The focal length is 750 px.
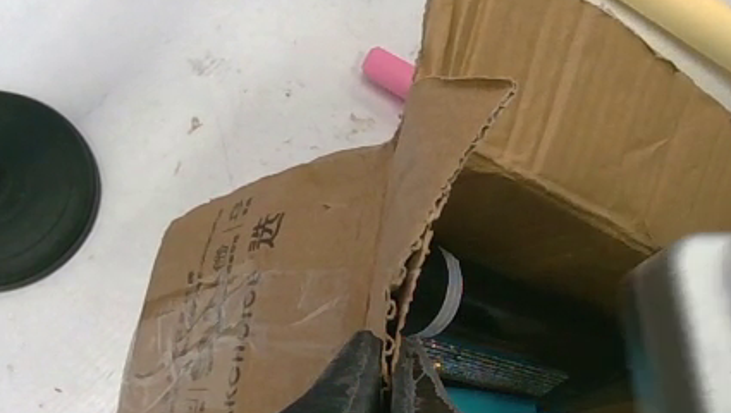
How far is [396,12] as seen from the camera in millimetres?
486

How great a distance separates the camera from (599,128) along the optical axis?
24.4 cm

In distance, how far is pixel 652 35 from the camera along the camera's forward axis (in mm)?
510

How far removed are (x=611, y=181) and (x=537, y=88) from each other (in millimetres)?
45

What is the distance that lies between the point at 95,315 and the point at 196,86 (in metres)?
0.144

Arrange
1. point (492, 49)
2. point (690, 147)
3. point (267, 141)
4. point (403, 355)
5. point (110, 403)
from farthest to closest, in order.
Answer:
point (267, 141)
point (110, 403)
point (690, 147)
point (492, 49)
point (403, 355)

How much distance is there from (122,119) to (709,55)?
0.380 m

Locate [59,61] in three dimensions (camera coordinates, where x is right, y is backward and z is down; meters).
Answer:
(-0.174, -0.444, -0.082)

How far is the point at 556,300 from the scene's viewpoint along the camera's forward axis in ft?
1.052

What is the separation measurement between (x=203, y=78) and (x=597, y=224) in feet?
0.912

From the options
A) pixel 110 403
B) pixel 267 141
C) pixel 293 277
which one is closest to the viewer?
pixel 293 277

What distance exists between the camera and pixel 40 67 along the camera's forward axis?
0.441m

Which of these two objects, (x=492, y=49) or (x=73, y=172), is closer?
(x=492, y=49)

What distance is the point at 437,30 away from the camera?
21.3cm

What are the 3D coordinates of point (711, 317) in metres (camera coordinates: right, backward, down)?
(0.063, -0.129, 0.020)

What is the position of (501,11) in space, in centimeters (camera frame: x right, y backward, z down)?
(4.0, -22.2, -5.7)

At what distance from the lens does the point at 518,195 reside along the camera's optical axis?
0.241 meters

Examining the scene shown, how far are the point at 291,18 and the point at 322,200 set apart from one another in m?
0.324

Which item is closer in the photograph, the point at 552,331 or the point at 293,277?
the point at 293,277

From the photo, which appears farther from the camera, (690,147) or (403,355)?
(690,147)

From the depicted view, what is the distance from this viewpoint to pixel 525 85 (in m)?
0.228

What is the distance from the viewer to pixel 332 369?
0.119 m

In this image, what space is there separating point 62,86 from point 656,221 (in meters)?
0.336
